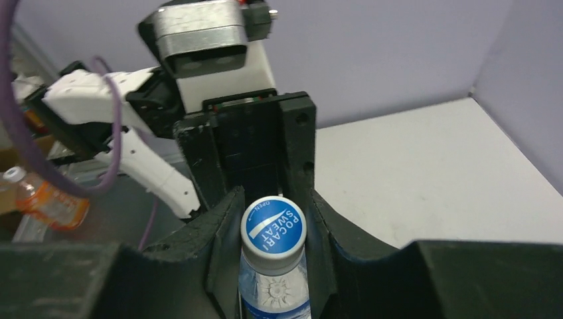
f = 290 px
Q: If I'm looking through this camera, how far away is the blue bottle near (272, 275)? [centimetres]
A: Around 13 centimetres.
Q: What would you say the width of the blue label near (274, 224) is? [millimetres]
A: 24 millimetres wide.
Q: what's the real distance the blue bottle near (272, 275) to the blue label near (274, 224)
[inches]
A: About 1 inch, straight-line.
